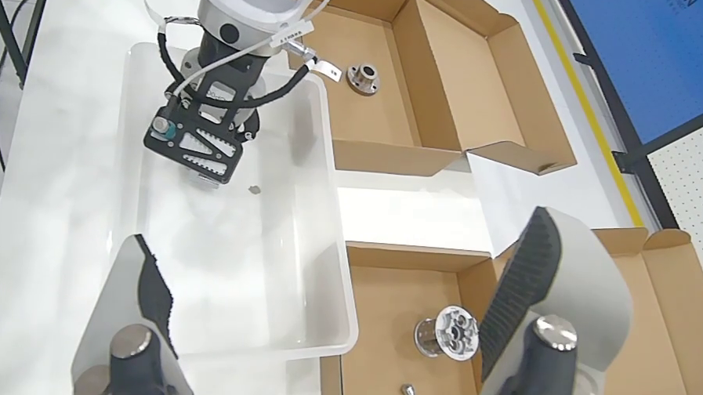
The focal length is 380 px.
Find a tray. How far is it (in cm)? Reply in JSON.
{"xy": [249, 255], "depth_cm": 39.9}
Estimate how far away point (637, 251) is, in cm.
46.1
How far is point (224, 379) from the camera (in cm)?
34.8
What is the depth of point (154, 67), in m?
0.372
